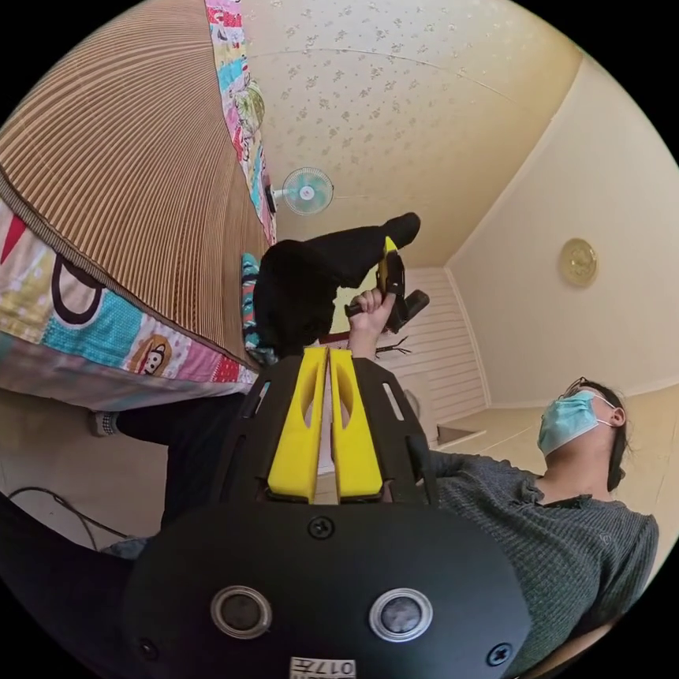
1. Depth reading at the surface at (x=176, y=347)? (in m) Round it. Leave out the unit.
0.3
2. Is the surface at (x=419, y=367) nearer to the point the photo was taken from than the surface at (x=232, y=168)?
no
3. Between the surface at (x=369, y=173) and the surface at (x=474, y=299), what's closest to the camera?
surface at (x=369, y=173)
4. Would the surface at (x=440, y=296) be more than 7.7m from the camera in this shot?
no
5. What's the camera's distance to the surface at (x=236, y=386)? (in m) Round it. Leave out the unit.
0.5
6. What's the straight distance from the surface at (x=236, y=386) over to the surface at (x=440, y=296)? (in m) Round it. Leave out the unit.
3.6
